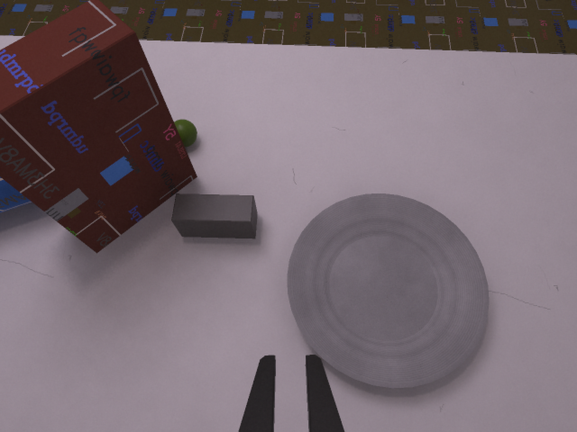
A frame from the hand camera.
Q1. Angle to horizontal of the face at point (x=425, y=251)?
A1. 26°.

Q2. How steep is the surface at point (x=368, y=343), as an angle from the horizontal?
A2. 27°.

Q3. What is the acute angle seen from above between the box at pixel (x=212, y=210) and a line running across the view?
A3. 2°.

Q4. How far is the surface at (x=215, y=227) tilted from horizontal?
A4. 90°.

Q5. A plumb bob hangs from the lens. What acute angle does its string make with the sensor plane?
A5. 64°.

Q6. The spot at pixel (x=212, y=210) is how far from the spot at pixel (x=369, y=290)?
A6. 14.0 cm.

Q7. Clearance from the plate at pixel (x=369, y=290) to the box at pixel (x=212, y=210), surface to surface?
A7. 3.6 cm.

